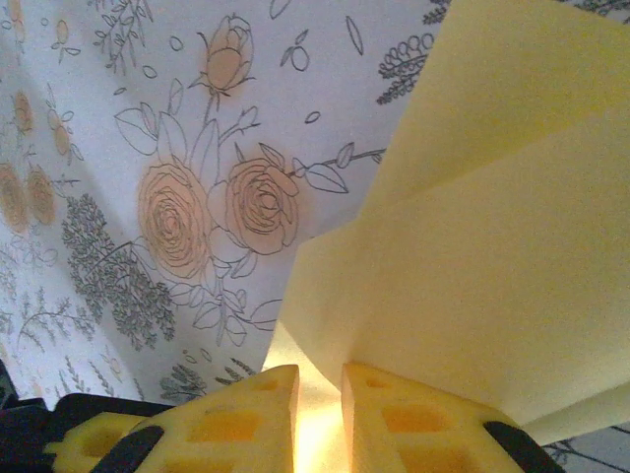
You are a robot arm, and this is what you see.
Q1. Guess how far the paper near column 493, row 246 is from the lens. [centimeters]
A1. 6.5 centimetres or so.

Q2. What's the length of the vector from the point at column 481, row 190 to the paper near column 493, row 246 in centimeters?
A2. Somewhere around 1.0 centimetres.

Q3. How far is the point at column 452, row 45 to the point at column 469, row 260 in centimeters?
A3. They're about 3.7 centimetres apart.

Q4. I'm checking: the point at column 481, row 190 further than 3 centimetres from the camera? (yes/no)
A4. Yes.

Q5. depth check: the point at column 469, row 260 beyond the point at column 130, row 248? (yes/no)
A5. No.

Q6. The point at column 452, row 45 — depth in centimeters?
A6. That's 6.6 centimetres.

Q7. In the actual world, the point at column 387, row 356 is how far from the point at column 528, row 303 in centimeters?
A7. Close to 3.0 centimetres.

Q8. The point at column 284, row 425 — depth in centimeters?
A8. 6.3 centimetres.

